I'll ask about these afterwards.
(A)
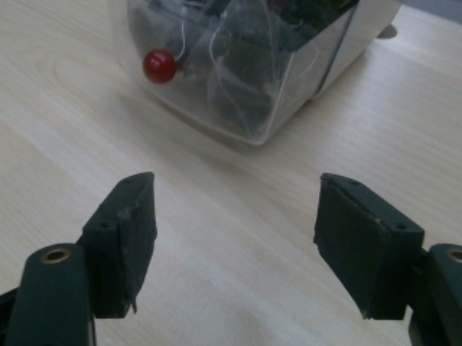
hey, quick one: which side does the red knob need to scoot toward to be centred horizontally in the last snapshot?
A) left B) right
B
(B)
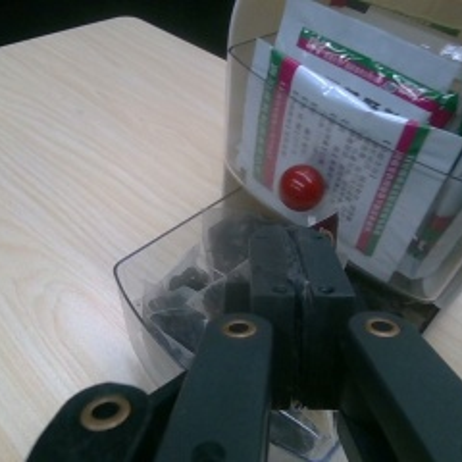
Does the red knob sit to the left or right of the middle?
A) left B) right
B
